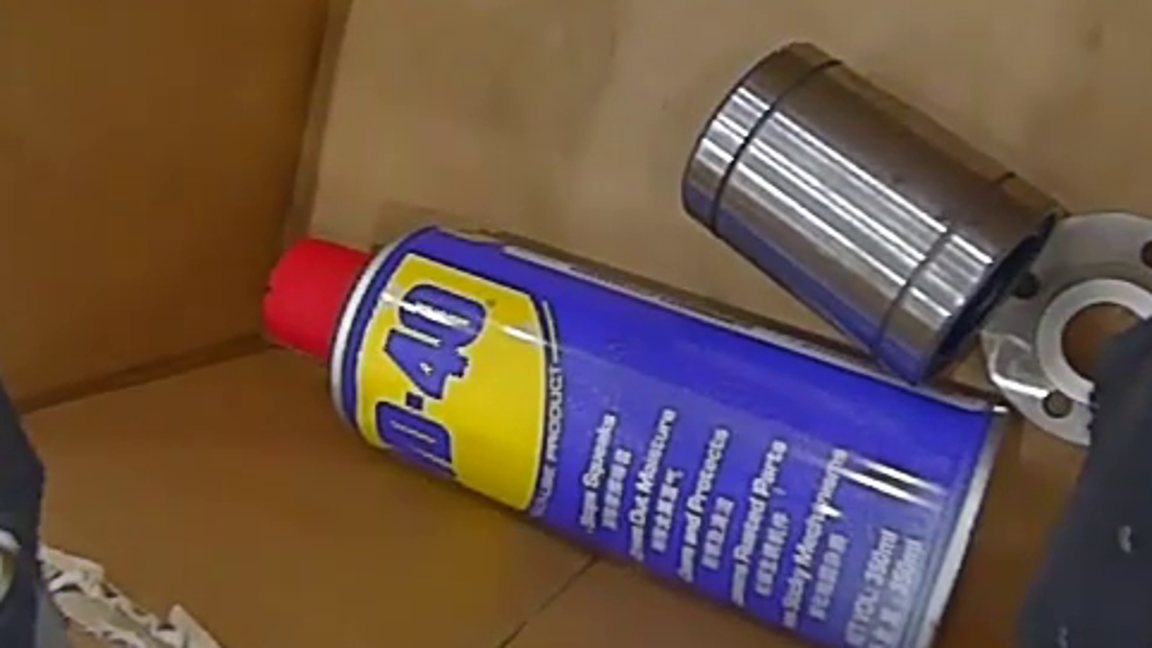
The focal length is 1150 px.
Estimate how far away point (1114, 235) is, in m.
0.257
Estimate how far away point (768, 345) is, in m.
0.266
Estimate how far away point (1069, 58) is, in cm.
26.7
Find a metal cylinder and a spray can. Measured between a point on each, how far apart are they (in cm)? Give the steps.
Metal cylinder: pixel (832, 185), depth ≈ 24.0 cm
Spray can: pixel (789, 484), depth ≈ 24.5 cm
Gap in the image plane ≈ 6.4 cm
Depth gap = 24.5 - 24.0 = 0.5 cm
Straight-line distance = √(gap in the image plane² + depth gap²) = √(6.4² + 0.5²) = 6.4 cm
